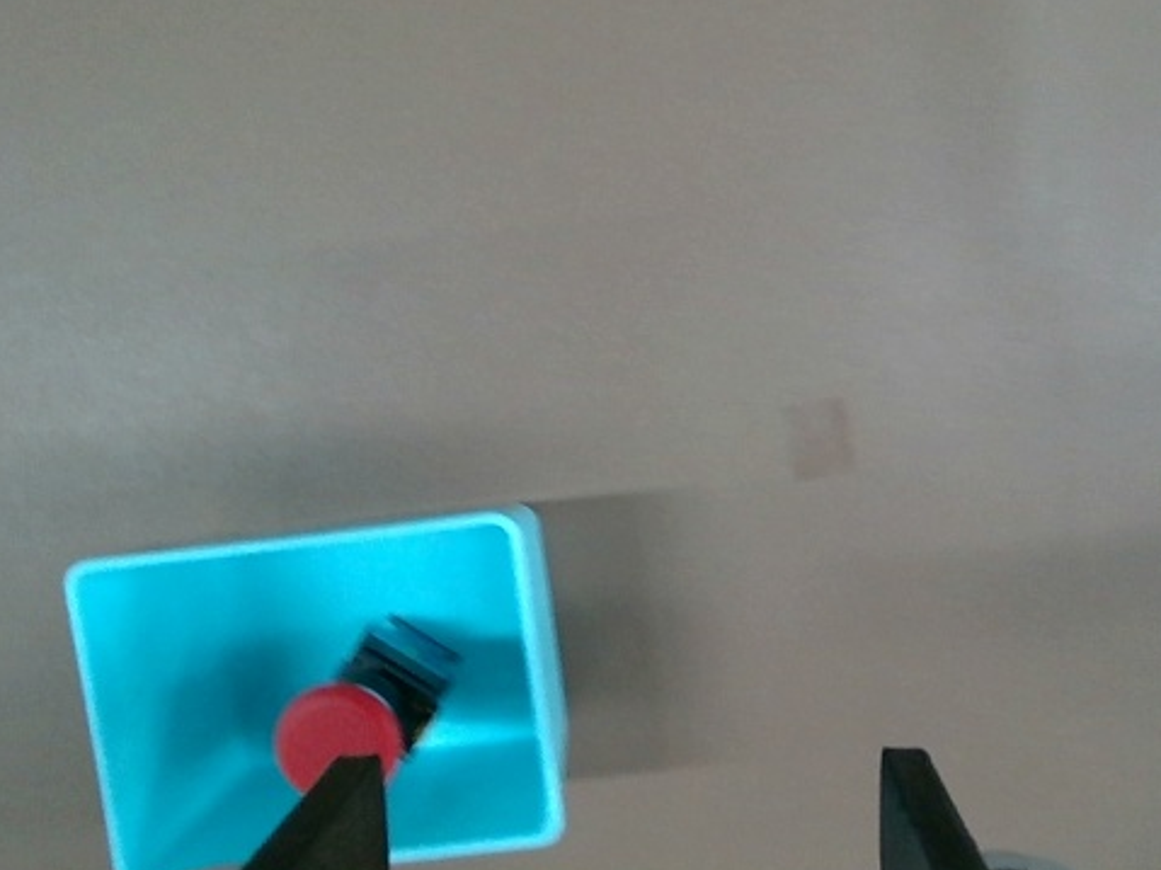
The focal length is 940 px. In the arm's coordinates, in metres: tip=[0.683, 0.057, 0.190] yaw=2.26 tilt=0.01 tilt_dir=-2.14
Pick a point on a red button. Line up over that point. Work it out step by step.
Red button: at (333, 737)
Going straight down, the gripper lands at: (671, 547)
Gap right in the image ≈ -0.103 m
Gap up in the image ≈ -0.041 m
Image right, in the arm's axes = (cos(yaw), sin(yaw)) = (cos(2.26), sin(2.26)) = (-0.636, 0.772)
Image up, in the arm's axes = (-sin(yaw), cos(yaw)) = (-0.772, -0.636)
Move = gap right × image right + gap up × image up = -0.103 × (-0.636, 0.772) + (-0.041) × (-0.772, -0.636) = (0.097, -0.053) m
New position = tip + move = (0.683, 0.057) + (0.097, -0.053) = (0.780, 0.004) m
Length of the move = √(0.097² + (-0.053)²) = 0.111 m
Lined up before moving (within 0.02 m)? 0.111 ≥ 0.02, so no
